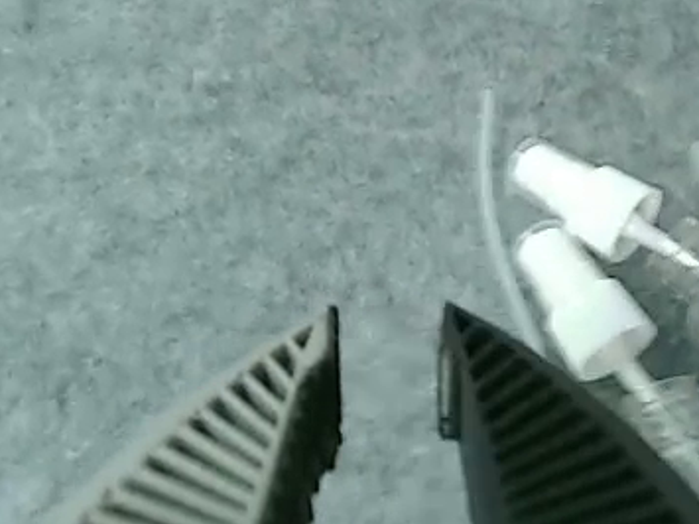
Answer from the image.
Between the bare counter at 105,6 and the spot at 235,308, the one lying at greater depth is the bare counter at 105,6.
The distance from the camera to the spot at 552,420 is 102 mm.
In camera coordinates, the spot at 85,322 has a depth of 275 mm.
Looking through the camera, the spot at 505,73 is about 272 mm away.
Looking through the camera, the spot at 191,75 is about 292 mm away.
